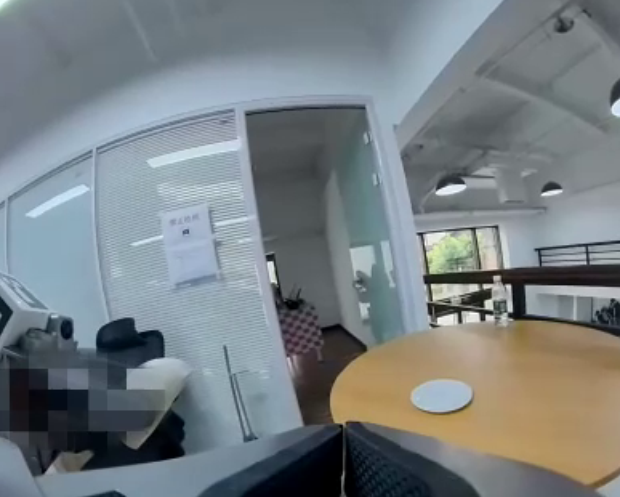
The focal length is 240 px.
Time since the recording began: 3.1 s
(1) Estimate the distance from the camera to the spot at pixel (156, 284). (Unit: m) Roughly is fine.
Solution: 1.4 m
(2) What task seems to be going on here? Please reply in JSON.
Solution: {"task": "unclear", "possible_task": "handling or moving something at the table"}
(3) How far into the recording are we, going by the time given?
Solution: We are 3.1 seconds into the recording.
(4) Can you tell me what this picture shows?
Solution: It shows a bright indoor space with a round table, a glass-walled room with its doorway open, and a dark railing overlooking a wider area with hanging lamps.
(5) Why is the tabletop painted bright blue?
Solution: It isn't blue; it's a light wood colour.
(6) In terms of distance from the camera, does the spot at pixel (321, 230) exceed the paper notice at (193, 249)?
Solution: Yes
